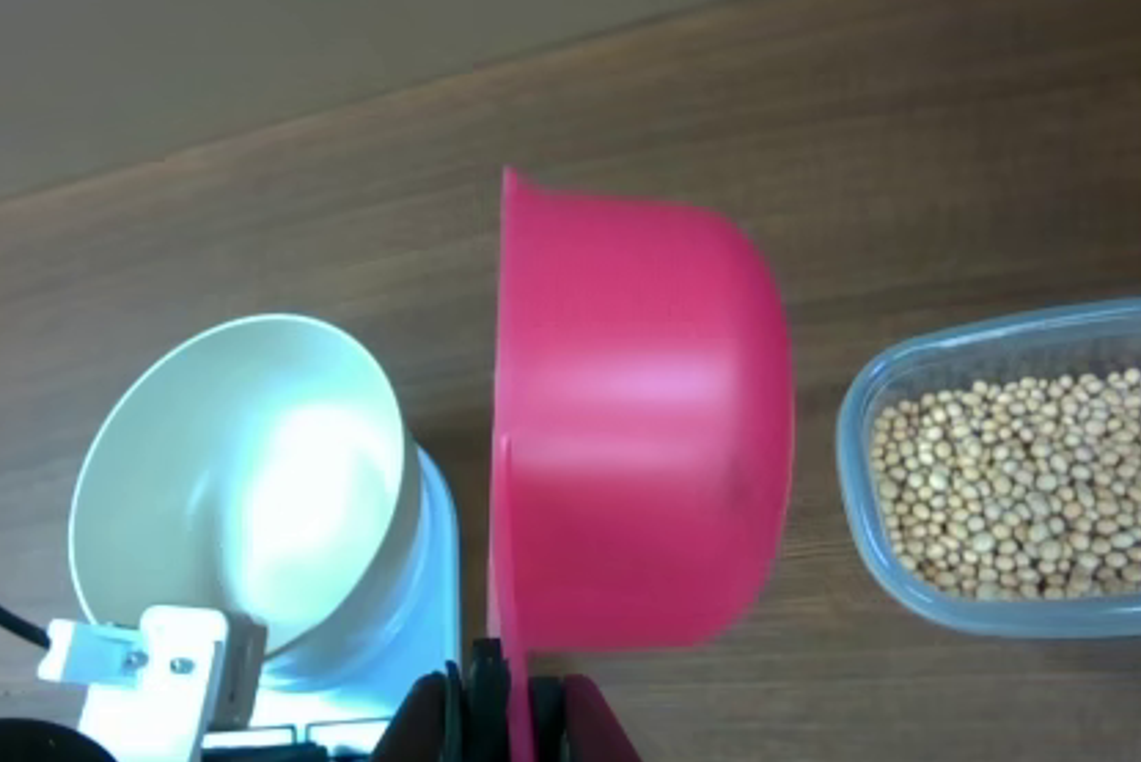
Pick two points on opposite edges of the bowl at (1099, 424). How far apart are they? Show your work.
Real size: about 12.2 cm
Opposite edges: (1085, 307), (1126, 634)
Apparent size = sqrt((1126 - 1085)^2 + (634 - 307)^2) = 330 px
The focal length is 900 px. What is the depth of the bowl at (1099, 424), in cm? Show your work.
Distance = focal length * real size / apparent size = 900 * 12.2 / 330 = 33.3 cm
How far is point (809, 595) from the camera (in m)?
0.397
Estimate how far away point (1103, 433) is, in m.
0.347
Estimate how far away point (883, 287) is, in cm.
44.7
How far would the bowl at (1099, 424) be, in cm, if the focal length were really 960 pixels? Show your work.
Distance = focal length * real size / apparent size = 960 * 12.2 / 330 = 35.5 cm
